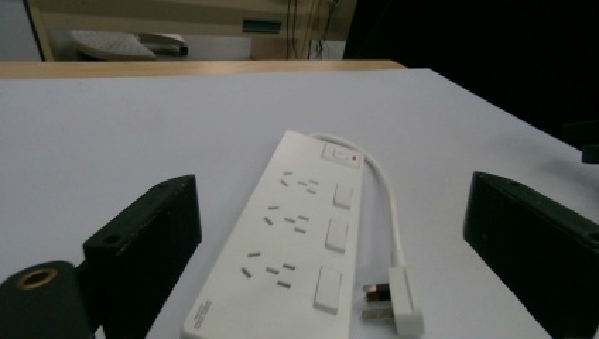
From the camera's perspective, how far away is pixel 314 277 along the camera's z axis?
19.0cm

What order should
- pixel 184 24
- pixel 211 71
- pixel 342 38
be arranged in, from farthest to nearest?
pixel 342 38
pixel 184 24
pixel 211 71

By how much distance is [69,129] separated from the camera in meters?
0.287

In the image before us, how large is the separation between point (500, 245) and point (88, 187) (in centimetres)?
27.0

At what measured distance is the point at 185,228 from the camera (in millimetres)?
88

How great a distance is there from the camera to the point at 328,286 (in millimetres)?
186

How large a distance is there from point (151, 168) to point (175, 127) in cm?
7.1

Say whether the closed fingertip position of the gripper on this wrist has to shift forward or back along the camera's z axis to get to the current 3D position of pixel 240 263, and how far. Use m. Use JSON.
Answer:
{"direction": "forward", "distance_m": 0.073}

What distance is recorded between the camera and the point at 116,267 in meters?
0.061

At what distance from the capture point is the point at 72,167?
9.88 inches

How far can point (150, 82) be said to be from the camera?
0.387 meters

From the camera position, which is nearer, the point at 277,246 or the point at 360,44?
the point at 277,246

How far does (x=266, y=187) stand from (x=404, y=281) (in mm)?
120

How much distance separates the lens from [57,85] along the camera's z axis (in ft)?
1.116

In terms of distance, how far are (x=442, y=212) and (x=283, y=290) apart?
20.1 centimetres

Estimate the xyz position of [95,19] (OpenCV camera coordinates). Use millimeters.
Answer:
(-825, -609, 1227)

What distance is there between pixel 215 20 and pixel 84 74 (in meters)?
1.234

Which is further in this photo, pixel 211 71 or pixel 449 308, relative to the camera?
pixel 211 71

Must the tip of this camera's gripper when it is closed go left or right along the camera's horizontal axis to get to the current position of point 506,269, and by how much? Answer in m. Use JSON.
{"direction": "right", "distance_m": 0.046}

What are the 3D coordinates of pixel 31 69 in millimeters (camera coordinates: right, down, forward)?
(-341, -127, 388)

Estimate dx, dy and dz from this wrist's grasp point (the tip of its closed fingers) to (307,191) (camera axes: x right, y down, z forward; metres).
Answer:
(-0.003, 0.010, 0.137)

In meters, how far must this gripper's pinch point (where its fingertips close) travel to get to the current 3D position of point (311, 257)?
0.101

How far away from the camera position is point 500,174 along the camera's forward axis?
394 mm

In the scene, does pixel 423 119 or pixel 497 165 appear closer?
pixel 497 165

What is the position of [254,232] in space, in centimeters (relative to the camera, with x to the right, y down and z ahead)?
(-3.0, 4.2, 20.7)

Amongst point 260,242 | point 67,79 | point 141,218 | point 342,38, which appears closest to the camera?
point 141,218

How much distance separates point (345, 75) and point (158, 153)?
0.379 metres
